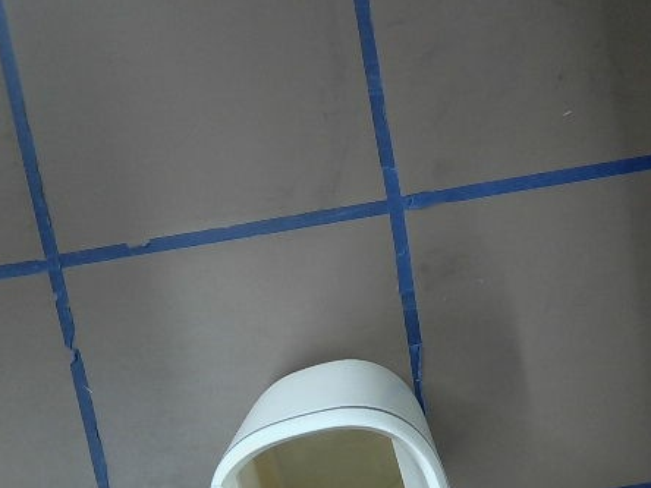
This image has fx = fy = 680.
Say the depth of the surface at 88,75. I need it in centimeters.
~47.3 cm
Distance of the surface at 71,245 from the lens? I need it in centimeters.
~48.7 cm
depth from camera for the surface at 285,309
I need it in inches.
~19.1 in
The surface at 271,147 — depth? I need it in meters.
~0.472 m
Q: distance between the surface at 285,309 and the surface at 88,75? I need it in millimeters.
~208 mm
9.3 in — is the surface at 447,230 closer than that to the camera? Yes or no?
no
